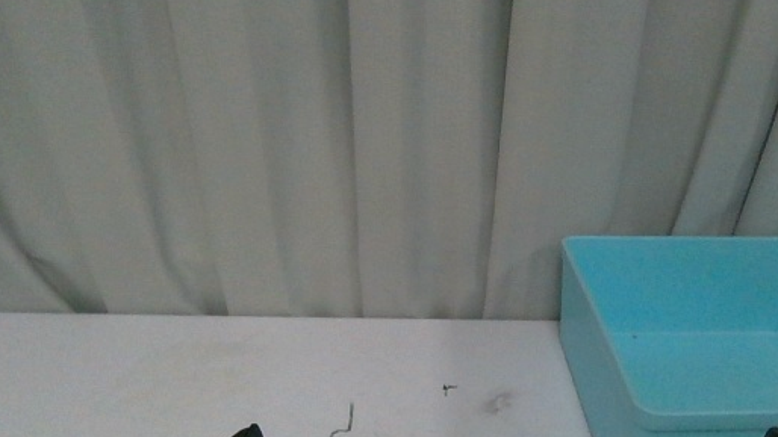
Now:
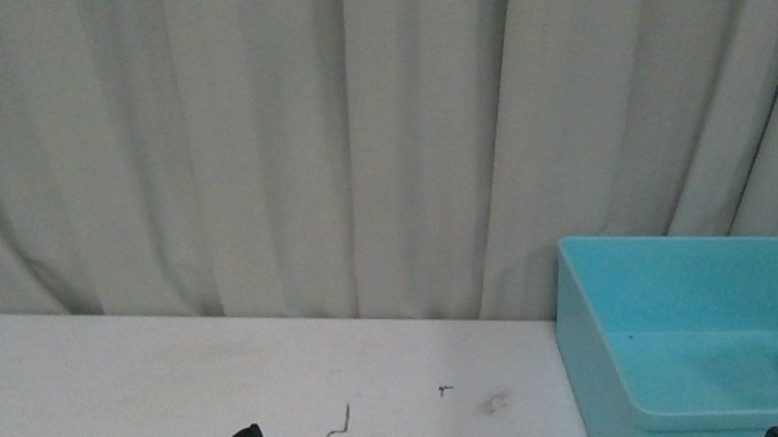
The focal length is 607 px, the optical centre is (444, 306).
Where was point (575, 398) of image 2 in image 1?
[579, 398]
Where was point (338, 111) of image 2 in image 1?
[342, 110]
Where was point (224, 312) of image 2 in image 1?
[228, 310]
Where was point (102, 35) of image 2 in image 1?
[107, 33]
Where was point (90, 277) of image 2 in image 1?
[93, 275]
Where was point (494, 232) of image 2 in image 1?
[498, 231]
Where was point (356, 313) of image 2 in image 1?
[360, 312]
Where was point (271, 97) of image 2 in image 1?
[276, 96]
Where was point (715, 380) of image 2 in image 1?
[718, 380]
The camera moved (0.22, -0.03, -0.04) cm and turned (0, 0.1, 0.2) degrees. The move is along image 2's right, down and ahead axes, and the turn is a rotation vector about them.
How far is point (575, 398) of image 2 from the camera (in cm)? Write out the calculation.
In image 1: (579, 398)
Lens distortion: small
With the camera's turn undone = (579, 398) rotated by (0, -0.1, -0.2) degrees = (578, 397)
Parallax in x = 578 - 575 = 3 px, too small to triangulate
Depth by eye ≈ 49.7 cm
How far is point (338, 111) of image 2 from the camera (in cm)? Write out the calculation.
In image 1: (342, 110)
Lens distortion: small
With the camera's turn undone = (342, 110) rotated by (0, -0.1, -0.2) degrees = (340, 110)
Parallax in x = 340 - 338 = 2 px, too small to triangulate
Depth by eye ≈ 48.6 cm
